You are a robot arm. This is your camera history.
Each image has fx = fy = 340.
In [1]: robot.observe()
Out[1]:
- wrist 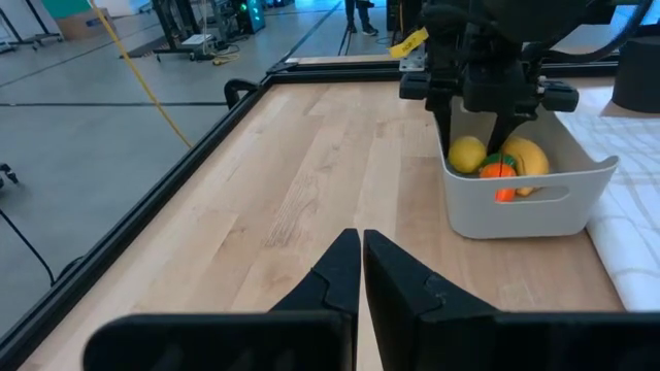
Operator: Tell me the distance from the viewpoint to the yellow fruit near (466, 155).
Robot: 0.377 metres.
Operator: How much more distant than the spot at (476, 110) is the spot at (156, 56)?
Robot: 4.511 metres.
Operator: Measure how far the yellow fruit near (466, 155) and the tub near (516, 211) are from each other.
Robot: 0.098 metres.
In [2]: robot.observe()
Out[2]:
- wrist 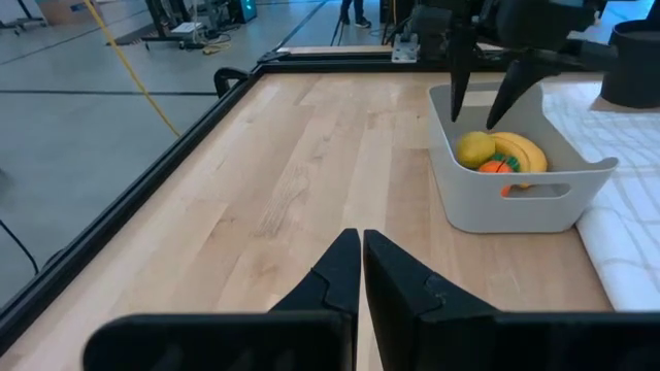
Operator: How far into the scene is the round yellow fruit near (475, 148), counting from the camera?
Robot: 0.390 metres.
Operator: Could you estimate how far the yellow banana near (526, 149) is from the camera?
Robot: 0.379 metres.
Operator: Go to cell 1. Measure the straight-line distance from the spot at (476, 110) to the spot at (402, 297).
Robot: 0.296 metres.
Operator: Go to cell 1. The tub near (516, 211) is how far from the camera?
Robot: 0.300 metres.
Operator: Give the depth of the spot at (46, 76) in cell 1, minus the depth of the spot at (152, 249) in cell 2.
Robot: 4.283 metres.
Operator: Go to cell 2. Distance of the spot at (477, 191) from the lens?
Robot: 0.301 metres.
